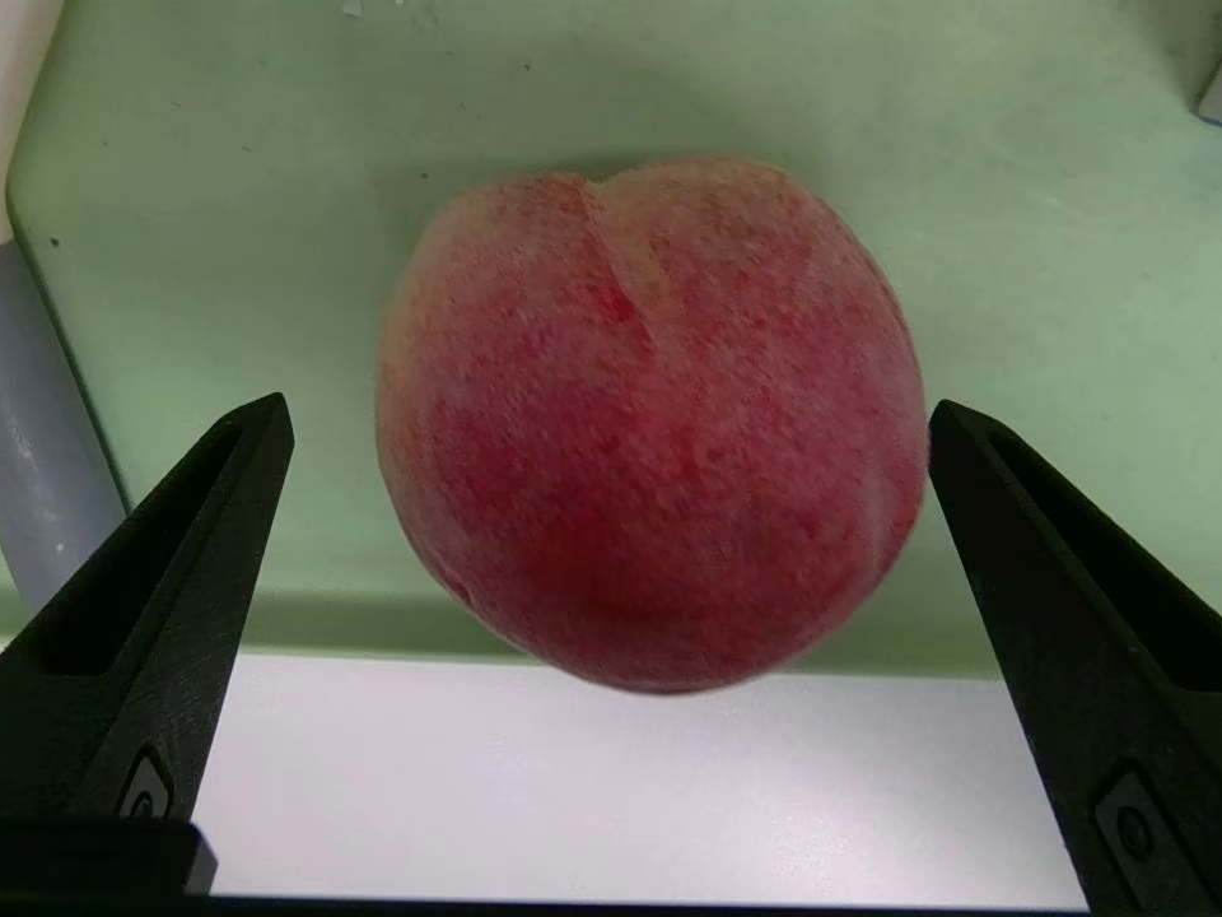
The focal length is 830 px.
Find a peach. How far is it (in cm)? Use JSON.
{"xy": [654, 437], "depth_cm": 7.5}
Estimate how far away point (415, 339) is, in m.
0.088
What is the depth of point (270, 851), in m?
0.242
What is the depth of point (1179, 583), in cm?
8.1
